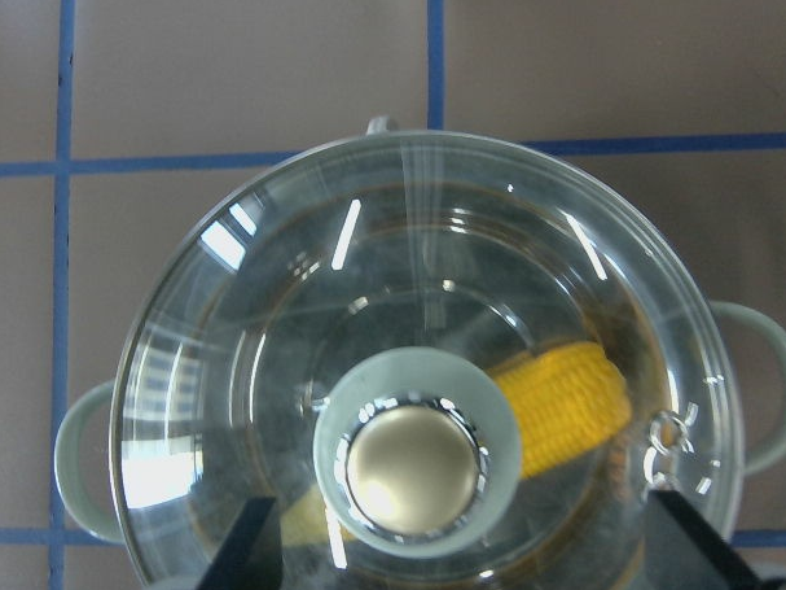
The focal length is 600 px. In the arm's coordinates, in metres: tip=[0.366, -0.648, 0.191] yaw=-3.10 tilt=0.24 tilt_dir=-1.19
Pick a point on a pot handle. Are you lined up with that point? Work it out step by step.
Pot handle: at (104, 525)
Where the gripper would land: (459, 502)
Gap right in the image: about -0.150 m
Gap up in the image: about -0.027 m
Image right, in the arm's axes = (cos(yaw), sin(yaw)) = (cos(-3.10), sin(-3.10)) = (-0.999, -0.042)
Image up, in the arm's axes = (-sin(yaw), cos(yaw)) = (0.042, -0.999)
Move = gap right * image right + gap up * image up = -0.150 * (-0.999, -0.042) + (-0.027) * (0.042, -0.999) = (0.149, 0.033) m
Goal = tip + move = (0.366, -0.648) + (0.149, 0.033) = (0.515, -0.615) m
Length of the move = sqrt(0.149^2 + 0.033^2) = 0.153 m
Lined up (within 0.02 m)? 0.153 >= 0.02, so no
